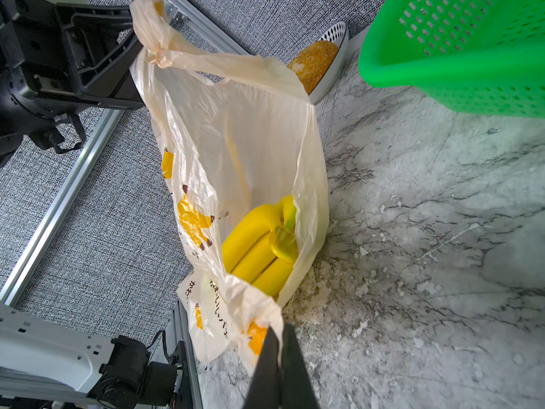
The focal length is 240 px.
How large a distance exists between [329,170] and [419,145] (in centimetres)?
14.5

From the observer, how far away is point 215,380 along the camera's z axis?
1.285ft

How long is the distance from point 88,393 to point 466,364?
54.2 centimetres

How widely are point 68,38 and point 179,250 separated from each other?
0.665 metres

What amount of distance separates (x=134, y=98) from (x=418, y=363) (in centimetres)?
31.0

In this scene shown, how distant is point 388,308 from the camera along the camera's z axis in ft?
0.666

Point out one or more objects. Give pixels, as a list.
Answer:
- banana (261, 251)

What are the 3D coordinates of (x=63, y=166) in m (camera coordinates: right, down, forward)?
(-0.557, -0.096, 0.666)

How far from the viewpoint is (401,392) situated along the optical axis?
16.9 centimetres

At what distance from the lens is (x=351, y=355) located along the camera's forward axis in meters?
0.213

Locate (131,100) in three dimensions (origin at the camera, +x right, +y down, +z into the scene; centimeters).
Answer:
(-13.1, -9.0, 23.0)

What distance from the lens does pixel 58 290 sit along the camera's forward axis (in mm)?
677

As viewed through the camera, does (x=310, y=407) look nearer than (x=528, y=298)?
Yes

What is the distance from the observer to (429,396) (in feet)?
0.509

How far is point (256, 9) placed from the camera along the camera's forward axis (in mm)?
630

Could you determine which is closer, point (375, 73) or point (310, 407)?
point (310, 407)

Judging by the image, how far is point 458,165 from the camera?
0.206 m

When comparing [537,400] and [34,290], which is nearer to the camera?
[537,400]
